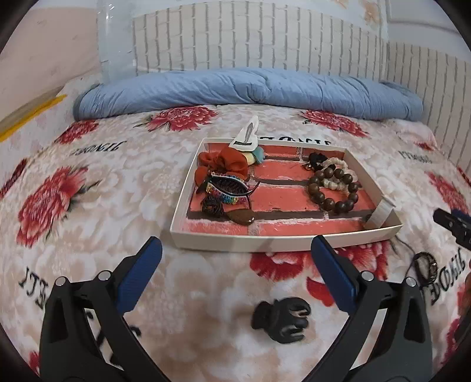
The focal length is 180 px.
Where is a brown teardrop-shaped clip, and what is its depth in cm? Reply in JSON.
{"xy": [241, 218], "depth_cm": 23.7}
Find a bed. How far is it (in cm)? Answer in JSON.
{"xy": [88, 182], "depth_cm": 30.0}
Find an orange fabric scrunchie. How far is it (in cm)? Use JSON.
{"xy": [223, 164], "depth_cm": 28.1}
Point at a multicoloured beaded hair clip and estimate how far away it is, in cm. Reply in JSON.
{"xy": [226, 188], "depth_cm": 25.2}
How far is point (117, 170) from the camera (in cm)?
33.4
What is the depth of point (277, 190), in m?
0.293
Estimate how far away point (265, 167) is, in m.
0.343
